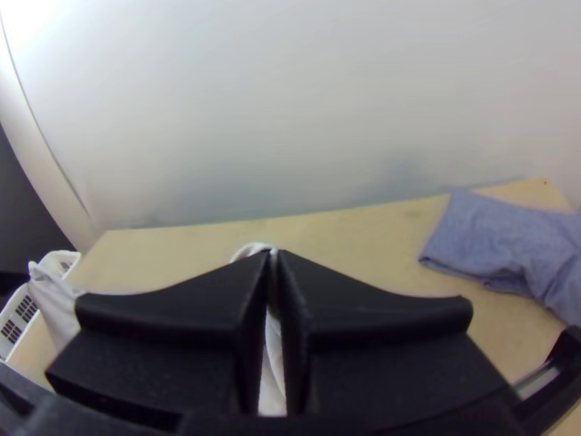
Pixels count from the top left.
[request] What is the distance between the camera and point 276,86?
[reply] Maybe 51.5 cm.
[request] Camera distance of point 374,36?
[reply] That's 40.8 cm.
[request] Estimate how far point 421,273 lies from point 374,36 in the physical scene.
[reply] They're about 40.8 cm apart.
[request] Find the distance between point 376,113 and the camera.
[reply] Maybe 50.6 cm.
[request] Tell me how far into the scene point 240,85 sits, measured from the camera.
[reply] It's roughly 52.9 cm from the lens.
